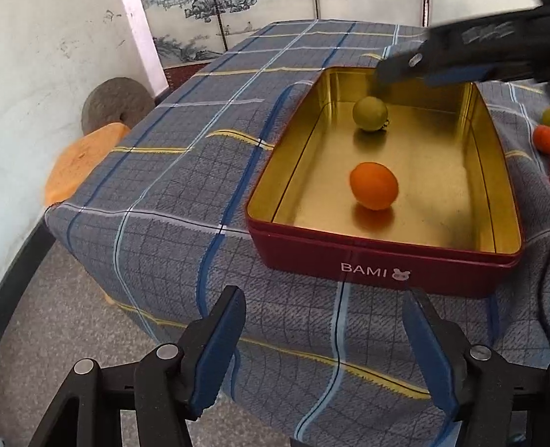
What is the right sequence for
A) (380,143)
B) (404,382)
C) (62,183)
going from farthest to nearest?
(62,183) → (380,143) → (404,382)

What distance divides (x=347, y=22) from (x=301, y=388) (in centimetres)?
74.3

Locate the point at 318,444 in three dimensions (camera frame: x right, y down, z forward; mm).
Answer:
(23, 153, 168)

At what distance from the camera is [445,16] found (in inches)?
27.72

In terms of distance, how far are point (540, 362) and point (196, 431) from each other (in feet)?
2.70

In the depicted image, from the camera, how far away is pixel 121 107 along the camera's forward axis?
1.40 m

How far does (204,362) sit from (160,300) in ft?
0.59

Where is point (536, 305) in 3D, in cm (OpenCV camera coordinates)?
(14.8, 5.0, 12.2)

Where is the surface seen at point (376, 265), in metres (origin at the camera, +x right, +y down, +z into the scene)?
(0.059, 0.025, 0.171)

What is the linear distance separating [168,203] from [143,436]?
23.5 cm

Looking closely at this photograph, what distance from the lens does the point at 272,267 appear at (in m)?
0.22

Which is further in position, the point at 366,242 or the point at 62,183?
the point at 62,183

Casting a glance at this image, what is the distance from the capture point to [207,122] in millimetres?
375

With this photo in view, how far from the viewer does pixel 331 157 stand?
28.5cm

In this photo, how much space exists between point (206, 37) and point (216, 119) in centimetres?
128.3

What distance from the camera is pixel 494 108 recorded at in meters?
0.28

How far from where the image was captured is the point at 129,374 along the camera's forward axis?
0.243ft

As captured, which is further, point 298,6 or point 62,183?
point 298,6

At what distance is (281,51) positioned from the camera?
51.0 centimetres

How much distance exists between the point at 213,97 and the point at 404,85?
0.27 m

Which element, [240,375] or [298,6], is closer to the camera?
[240,375]

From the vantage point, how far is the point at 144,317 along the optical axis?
10.77 inches

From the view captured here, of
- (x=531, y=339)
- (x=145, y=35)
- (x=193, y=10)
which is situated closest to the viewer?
(x=531, y=339)
